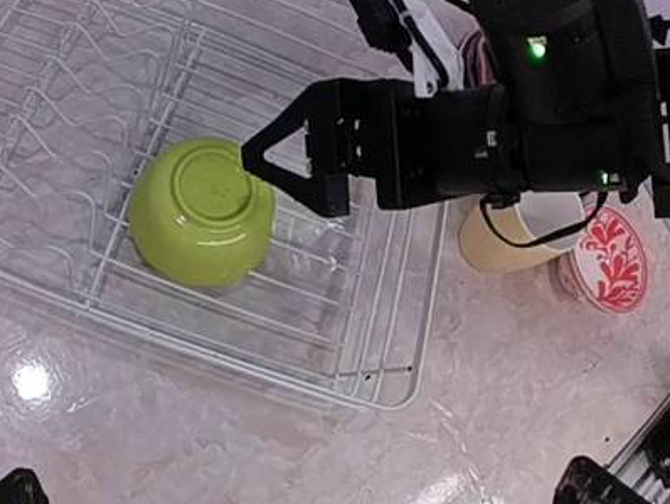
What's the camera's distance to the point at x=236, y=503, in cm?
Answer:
40.9 centimeters
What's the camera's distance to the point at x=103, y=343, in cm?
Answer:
41.0 centimeters
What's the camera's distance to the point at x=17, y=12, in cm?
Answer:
45.9 centimeters
